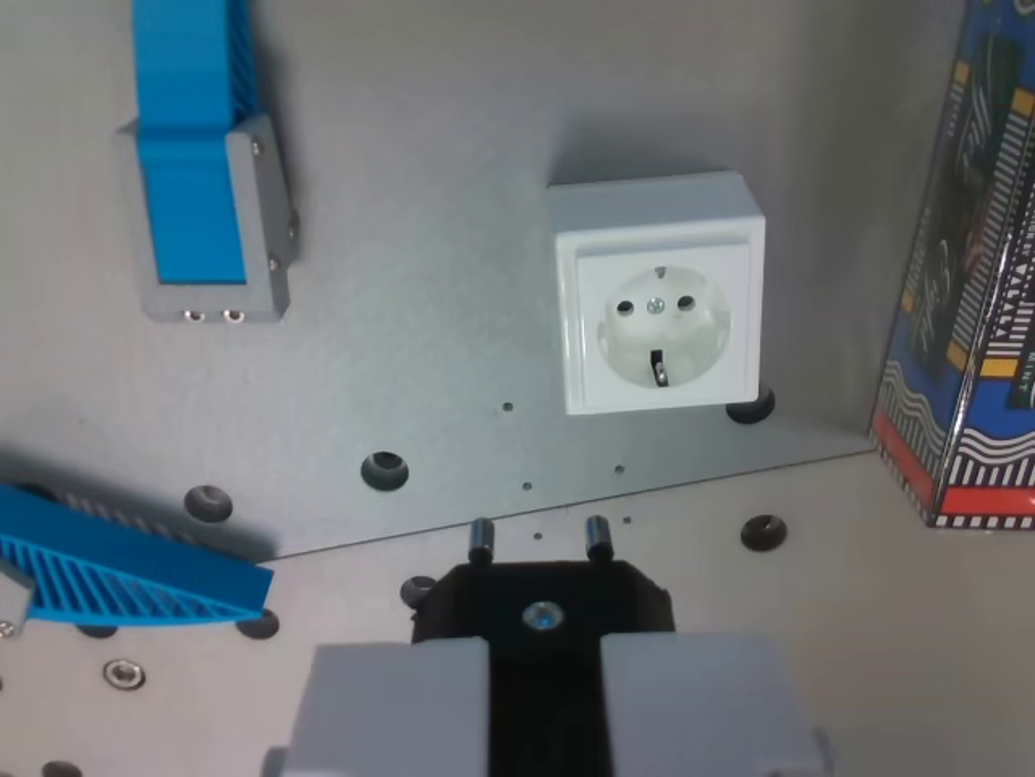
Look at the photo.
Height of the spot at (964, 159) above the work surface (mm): 25
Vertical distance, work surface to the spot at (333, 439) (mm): 0
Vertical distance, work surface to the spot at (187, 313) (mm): 36
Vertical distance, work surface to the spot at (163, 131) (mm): 33
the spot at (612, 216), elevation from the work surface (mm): 35
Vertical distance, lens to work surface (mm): 316
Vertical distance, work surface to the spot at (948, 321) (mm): 43
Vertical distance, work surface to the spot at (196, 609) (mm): 32
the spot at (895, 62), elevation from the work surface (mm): 0
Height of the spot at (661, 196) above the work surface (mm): 20
